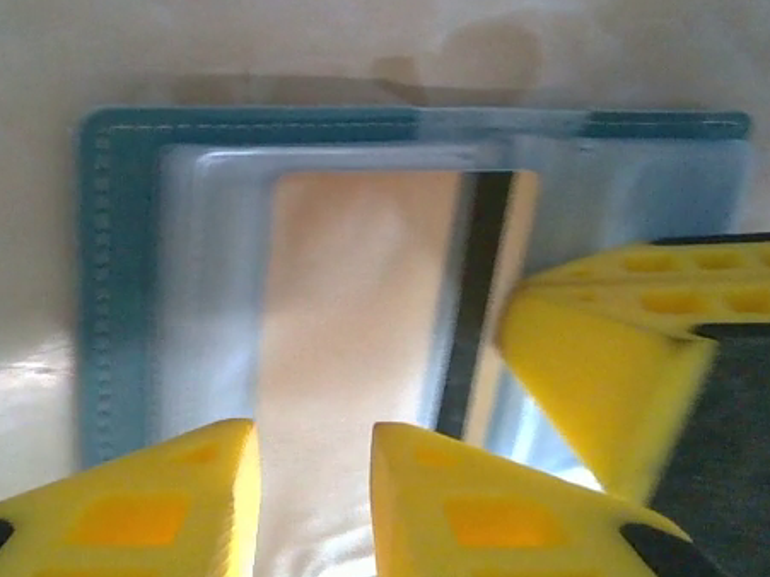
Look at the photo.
Suppose the black card @ 482,291 is moved to where the gold-tan card @ 349,304 now sits. Which way does it go in the image, left or right? Left
If a robot that mixes up left and right were told to grab the one on the left in this view, which of the gold-tan card @ 349,304 or the black card @ 482,291 would it grab? The black card
